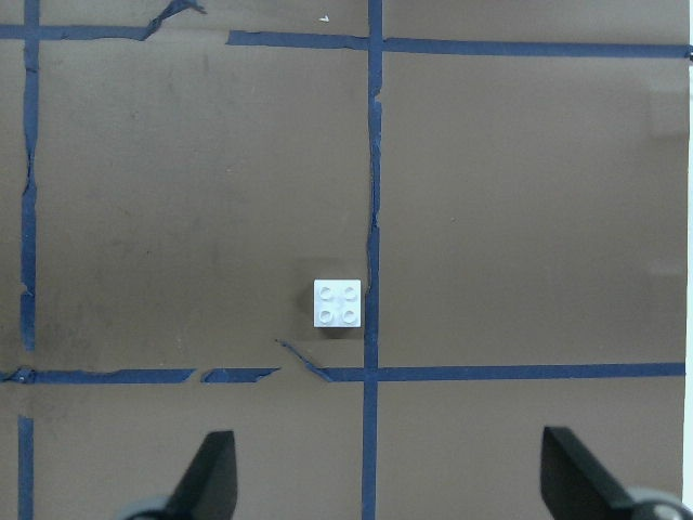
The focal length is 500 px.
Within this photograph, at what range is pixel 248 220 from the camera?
355 mm

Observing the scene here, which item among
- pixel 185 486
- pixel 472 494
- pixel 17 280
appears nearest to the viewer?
pixel 185 486

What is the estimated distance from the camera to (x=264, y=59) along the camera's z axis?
1.163ft

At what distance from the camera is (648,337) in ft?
1.23

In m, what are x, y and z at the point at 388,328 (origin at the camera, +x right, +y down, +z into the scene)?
(0.028, 0.049, 0.362)

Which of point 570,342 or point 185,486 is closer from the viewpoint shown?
point 185,486

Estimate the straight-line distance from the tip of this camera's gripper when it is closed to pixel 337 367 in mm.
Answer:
202

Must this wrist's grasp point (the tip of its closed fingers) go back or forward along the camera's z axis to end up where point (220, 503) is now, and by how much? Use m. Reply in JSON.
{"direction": "back", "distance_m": 0.031}

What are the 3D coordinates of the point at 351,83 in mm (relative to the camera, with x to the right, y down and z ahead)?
(2, -125, 359)

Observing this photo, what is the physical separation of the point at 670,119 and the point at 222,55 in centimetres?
33.2

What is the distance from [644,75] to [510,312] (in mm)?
203

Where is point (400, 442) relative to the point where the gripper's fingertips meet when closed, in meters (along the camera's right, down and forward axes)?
(0.025, 0.074, 0.203)

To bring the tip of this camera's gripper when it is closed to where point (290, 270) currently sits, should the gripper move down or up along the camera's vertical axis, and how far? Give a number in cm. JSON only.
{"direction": "up", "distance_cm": 5.0}

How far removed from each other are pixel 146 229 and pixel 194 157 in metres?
0.06

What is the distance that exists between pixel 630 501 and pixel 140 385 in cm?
31.8

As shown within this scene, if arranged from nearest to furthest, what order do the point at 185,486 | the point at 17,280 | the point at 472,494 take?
the point at 185,486 < the point at 17,280 < the point at 472,494

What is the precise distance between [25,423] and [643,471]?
44.8 centimetres

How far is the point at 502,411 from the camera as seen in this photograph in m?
0.37

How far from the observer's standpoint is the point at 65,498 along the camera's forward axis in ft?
1.14

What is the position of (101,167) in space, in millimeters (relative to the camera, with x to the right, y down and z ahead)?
(-171, -64, 348)

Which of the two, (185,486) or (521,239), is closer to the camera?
(185,486)

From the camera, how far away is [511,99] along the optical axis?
0.37m

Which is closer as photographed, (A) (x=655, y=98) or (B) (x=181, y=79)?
(B) (x=181, y=79)

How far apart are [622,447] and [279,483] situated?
25.4 centimetres

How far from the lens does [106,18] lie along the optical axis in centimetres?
34.7

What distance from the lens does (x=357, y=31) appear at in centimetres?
35.9

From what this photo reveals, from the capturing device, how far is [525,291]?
36.9 centimetres
